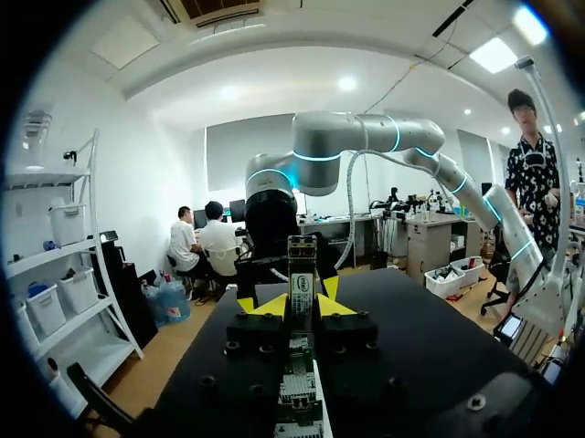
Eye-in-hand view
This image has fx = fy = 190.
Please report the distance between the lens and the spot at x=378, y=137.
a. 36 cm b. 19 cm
a
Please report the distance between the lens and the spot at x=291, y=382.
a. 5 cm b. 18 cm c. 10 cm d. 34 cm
b
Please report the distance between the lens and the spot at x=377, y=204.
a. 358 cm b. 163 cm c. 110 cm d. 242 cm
d
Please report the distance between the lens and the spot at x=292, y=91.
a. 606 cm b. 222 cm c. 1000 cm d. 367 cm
b
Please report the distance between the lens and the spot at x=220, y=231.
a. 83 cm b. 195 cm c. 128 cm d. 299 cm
b
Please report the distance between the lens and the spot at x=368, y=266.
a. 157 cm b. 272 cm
b
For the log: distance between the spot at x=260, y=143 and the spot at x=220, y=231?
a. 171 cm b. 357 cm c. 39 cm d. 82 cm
a
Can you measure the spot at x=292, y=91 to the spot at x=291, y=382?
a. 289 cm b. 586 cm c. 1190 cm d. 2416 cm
a
